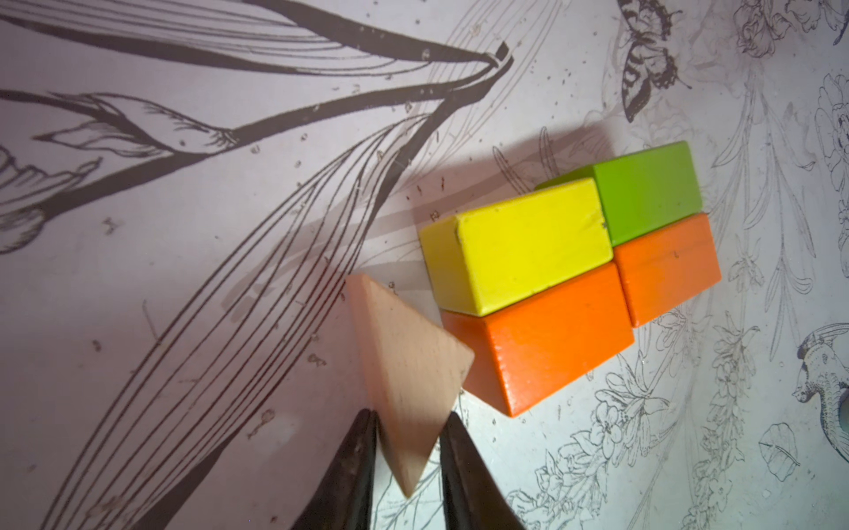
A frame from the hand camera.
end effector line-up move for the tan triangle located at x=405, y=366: 2mm left, then 28mm up
